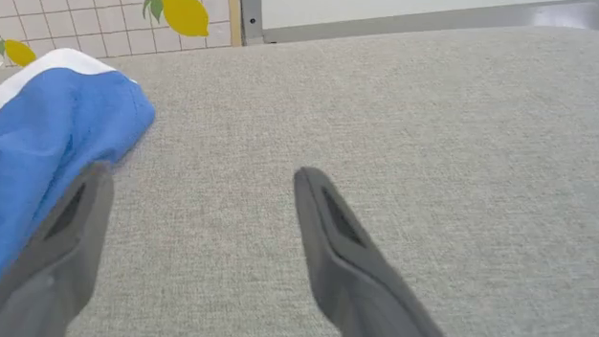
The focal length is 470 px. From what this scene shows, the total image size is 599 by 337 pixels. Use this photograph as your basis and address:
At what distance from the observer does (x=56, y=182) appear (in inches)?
8.13

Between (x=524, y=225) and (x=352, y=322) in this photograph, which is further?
(x=524, y=225)

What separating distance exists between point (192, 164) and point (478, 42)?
248 mm

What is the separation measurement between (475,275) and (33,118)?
21.1cm

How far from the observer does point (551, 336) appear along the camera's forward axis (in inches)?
7.56

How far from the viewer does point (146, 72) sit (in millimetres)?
337

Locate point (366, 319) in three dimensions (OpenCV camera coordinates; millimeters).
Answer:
(9, 22, 77)

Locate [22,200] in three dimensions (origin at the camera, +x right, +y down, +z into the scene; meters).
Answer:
(-0.117, 0.015, 0.185)

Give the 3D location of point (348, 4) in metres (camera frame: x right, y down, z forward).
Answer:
(0.106, -0.356, 1.057)

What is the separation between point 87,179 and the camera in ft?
0.315

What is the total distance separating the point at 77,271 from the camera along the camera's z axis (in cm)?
8.1

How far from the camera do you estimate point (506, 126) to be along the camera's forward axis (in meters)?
0.286

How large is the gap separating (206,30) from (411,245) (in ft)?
2.380

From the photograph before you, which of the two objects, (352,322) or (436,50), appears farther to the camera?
(436,50)

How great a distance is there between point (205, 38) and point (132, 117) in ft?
2.125

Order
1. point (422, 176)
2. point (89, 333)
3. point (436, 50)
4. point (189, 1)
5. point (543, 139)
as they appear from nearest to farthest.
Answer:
point (89, 333) < point (422, 176) < point (543, 139) < point (436, 50) < point (189, 1)

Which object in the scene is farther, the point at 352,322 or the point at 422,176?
the point at 422,176

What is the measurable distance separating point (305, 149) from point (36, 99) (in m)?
0.146

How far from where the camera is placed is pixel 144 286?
0.618 feet

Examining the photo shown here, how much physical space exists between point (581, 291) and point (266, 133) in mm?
152

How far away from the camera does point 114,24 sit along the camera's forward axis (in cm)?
80.7

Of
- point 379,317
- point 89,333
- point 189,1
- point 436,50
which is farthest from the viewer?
point 189,1

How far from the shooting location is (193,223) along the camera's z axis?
216 mm
